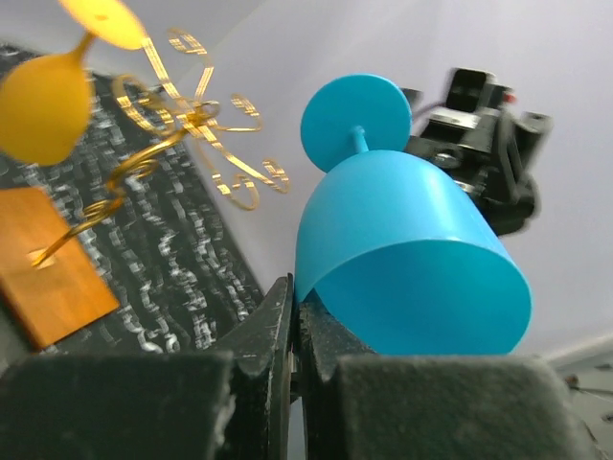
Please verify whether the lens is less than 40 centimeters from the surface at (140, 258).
No
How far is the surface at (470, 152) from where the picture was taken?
33.8 centimeters
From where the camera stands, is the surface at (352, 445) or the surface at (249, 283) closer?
The surface at (352, 445)
